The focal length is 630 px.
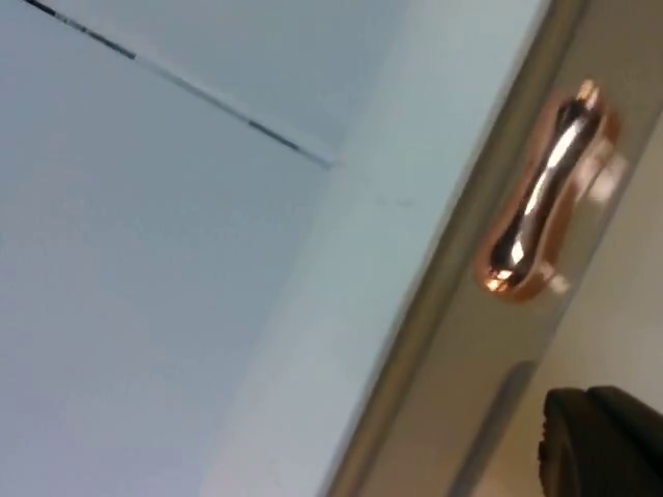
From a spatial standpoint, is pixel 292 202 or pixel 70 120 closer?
pixel 70 120

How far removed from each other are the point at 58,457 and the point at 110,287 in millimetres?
132

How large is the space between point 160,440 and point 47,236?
0.615ft

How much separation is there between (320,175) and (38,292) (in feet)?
0.66

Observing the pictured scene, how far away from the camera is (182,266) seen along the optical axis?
1.432ft

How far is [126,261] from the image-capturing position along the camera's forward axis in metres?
0.41

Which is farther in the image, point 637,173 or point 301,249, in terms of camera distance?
point 301,249

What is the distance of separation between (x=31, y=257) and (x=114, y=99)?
10.7 centimetres

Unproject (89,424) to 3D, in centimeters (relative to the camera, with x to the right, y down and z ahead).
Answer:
(-17.2, 11.5, 44.9)

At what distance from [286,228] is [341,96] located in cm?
10.2

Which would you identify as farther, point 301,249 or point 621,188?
point 301,249

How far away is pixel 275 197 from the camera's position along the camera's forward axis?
45.1 centimetres

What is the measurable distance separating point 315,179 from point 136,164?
0.13 metres

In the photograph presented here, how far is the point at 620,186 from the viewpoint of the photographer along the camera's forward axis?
0.39 metres

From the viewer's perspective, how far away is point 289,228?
1.537 ft

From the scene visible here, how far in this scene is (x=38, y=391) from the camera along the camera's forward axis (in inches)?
16.48

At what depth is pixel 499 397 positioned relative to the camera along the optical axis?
403mm

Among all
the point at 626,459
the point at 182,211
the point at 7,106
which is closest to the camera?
the point at 626,459

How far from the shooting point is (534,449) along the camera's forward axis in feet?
1.25

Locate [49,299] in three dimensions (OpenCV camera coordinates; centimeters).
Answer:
(-17.7, 2.5, 39.7)

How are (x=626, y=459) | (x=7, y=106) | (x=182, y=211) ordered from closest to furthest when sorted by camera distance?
(x=626, y=459), (x=7, y=106), (x=182, y=211)

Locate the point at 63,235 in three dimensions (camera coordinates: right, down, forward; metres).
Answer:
(-0.164, -0.015, 0.387)

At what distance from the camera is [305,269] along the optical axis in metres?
0.49
